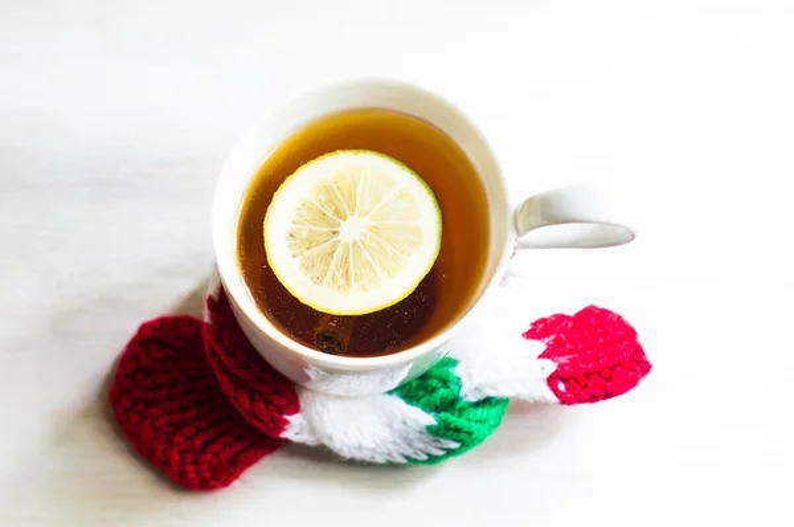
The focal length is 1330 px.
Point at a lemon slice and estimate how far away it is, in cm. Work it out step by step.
Location: (352, 232)
Edge pixels: (265, 249), (440, 215)
Apparent span = sqrt((440 - 265)^2 + (249 - 215)^2) = 178 px
Actual span ≈ 5.5 cm
Depth = focal length * actual span / apparent span = 1330 * 5.5 / 178 = 41.1 cm
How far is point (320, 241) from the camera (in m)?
0.40
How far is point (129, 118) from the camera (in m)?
0.47
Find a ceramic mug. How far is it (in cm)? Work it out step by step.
Location: (498, 215)
Edge pixels: (220, 262), (605, 195)
Apparent span = sqrt((605 - 220)^2 + (262 - 195)^2) = 391 px
Actual span ≈ 11.5 cm
Depth = focal length * actual span / apparent span = 1330 * 11.5 / 391 = 39.1 cm
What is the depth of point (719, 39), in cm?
49.2
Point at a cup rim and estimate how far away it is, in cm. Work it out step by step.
Location: (238, 284)
Edge pixels: (257, 329), (466, 117)
Apparent span = sqrt((466 - 257)^2 + (329 - 117)^2) = 298 px
Actual span ≈ 8.5 cm
Depth = focal length * actual span / apparent span = 1330 * 8.5 / 298 = 37.9 cm
